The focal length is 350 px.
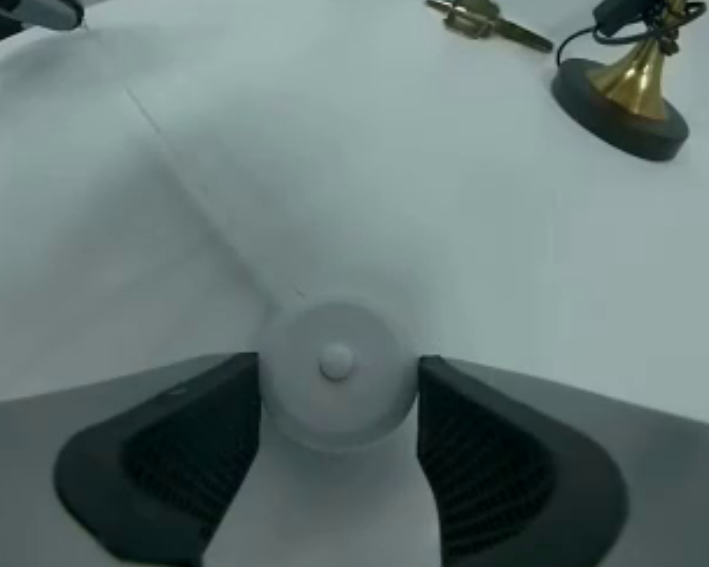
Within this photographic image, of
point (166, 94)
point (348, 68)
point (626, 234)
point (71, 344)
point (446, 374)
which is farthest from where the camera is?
point (348, 68)

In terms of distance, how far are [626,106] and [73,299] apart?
40.1 cm

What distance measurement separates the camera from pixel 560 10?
11.45 inches

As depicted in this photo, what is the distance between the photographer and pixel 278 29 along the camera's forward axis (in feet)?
0.939

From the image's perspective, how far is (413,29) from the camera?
315mm

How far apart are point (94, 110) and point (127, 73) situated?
0.056 metres

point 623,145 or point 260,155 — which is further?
point 623,145

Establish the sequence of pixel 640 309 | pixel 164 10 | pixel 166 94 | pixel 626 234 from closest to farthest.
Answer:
pixel 640 309, pixel 626 234, pixel 166 94, pixel 164 10

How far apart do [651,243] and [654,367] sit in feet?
0.285

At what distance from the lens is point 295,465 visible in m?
0.125

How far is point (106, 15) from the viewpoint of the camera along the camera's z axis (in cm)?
28.9

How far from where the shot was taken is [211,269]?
0.514 feet

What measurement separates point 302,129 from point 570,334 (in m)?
0.193

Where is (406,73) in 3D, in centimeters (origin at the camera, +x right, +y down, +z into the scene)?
(4.6, -17.5, 26.1)

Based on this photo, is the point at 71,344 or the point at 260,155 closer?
the point at 71,344

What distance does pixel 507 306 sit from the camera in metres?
0.162

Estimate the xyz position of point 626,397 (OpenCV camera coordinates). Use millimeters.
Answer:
(123, 59, 144)

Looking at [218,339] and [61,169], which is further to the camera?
[61,169]

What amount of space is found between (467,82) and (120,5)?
0.442 metres

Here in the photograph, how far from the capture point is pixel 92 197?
0.167 m

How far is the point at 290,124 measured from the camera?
0.695 ft

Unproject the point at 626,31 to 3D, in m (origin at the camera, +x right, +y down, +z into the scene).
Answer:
(0.303, -0.251, 0.261)

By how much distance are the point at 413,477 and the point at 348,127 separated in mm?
196
